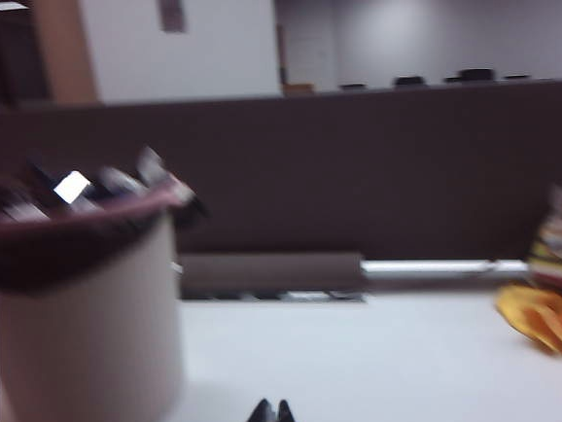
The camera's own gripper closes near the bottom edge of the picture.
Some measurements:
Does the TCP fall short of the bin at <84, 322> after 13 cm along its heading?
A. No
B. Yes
B.
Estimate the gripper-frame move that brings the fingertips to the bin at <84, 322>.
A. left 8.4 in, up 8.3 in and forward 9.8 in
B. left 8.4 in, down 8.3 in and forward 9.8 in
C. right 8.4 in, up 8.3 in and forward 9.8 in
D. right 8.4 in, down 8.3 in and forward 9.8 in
B.
